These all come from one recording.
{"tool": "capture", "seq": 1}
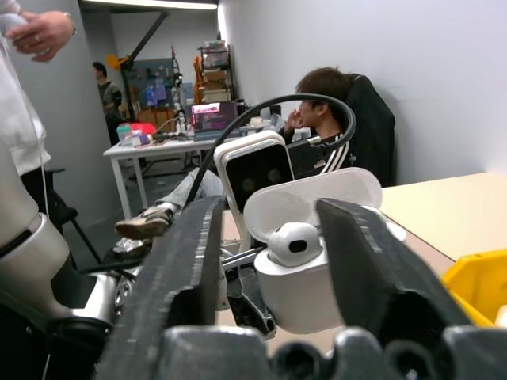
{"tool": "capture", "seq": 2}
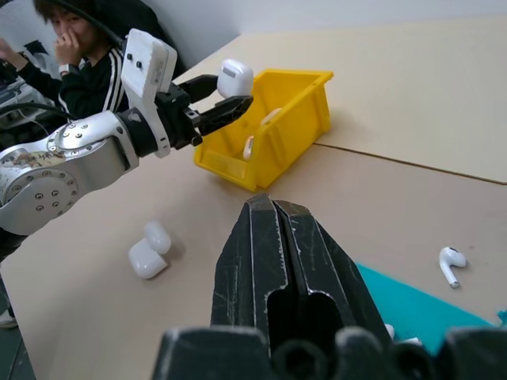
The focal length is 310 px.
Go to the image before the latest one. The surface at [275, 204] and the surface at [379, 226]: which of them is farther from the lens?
Measured from the camera, the farther of the surface at [275, 204] and the surface at [379, 226] is the surface at [275, 204].

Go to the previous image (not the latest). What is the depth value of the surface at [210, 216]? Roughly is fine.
The surface at [210, 216] has a depth from the camera of 3 inches.

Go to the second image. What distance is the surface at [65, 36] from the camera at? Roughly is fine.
Measured from the camera, the surface at [65, 36] is 42 inches away.

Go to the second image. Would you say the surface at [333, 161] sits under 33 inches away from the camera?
Yep

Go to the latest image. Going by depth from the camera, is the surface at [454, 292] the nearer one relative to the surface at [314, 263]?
Nope

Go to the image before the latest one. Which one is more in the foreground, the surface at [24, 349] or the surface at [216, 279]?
In the depth comparison of the surface at [24, 349] and the surface at [216, 279], the closer one is the surface at [216, 279].

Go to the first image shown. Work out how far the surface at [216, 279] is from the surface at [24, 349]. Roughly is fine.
Between the surface at [216, 279] and the surface at [24, 349], the distance is 13 inches.

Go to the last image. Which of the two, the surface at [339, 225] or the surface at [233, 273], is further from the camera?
Of the surface at [339, 225] and the surface at [233, 273], the more distant from the viewpoint is the surface at [339, 225].

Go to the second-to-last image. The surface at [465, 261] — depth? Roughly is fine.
The depth at the surface at [465, 261] is 13 inches.

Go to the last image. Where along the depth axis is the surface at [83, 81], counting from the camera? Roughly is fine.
The depth at the surface at [83, 81] is 44 inches.

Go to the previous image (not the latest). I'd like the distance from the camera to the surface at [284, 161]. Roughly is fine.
The range from the camera to the surface at [284, 161] is 8 inches.

